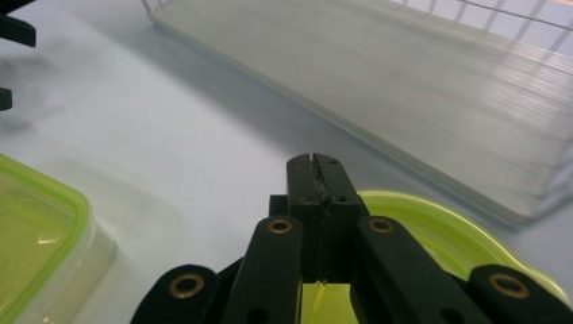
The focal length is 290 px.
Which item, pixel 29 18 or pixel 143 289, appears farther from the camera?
pixel 29 18

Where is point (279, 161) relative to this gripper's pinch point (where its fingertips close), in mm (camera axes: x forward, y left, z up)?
(108, 14, 7)

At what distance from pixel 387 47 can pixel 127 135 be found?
23.5 cm

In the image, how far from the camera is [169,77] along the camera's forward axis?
285 millimetres

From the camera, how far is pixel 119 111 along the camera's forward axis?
26.8 cm

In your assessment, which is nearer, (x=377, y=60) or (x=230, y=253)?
(x=230, y=253)

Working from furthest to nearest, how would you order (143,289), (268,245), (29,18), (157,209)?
(29,18)
(157,209)
(143,289)
(268,245)

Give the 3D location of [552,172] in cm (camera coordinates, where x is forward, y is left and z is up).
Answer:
(17.7, -16.1, -0.6)

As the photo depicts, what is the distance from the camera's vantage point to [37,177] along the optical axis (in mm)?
173

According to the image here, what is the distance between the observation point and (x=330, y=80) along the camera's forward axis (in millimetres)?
238

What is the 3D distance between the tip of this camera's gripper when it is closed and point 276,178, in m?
0.10

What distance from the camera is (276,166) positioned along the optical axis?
21.8cm

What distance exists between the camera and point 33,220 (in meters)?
0.21

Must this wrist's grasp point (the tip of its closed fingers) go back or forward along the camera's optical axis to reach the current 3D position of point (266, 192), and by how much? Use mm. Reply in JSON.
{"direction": "forward", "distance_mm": 95}

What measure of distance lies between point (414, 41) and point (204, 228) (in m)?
0.23

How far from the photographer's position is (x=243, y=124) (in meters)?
0.24

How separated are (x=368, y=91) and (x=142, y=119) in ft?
0.64

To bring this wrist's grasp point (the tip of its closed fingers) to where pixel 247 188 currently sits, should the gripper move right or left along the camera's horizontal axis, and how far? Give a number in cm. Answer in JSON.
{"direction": "left", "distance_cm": 3.6}

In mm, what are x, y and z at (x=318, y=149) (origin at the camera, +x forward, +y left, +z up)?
(222, -24, 9)

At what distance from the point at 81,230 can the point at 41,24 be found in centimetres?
35.7

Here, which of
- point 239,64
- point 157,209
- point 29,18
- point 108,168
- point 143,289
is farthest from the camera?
point 29,18

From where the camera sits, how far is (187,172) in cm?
22.4

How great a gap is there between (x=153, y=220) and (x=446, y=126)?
0.704 feet

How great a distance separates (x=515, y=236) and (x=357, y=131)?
115 millimetres

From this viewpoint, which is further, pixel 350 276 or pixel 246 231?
pixel 246 231

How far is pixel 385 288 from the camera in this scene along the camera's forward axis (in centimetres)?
5.6

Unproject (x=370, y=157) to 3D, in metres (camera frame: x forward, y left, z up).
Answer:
(0.213, -0.062, 0.003)
